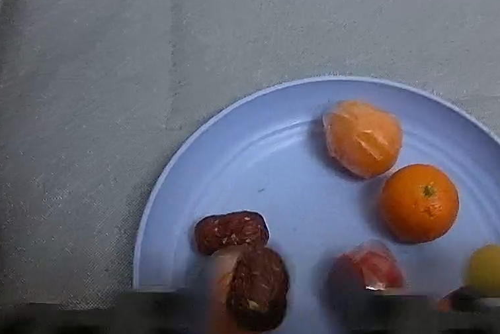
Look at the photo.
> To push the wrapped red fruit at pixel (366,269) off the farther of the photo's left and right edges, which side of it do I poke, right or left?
right
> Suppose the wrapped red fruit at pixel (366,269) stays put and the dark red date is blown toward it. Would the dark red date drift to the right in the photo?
yes
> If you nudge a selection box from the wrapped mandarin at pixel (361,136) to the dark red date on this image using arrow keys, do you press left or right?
left
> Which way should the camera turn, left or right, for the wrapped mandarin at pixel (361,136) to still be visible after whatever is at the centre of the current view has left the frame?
right
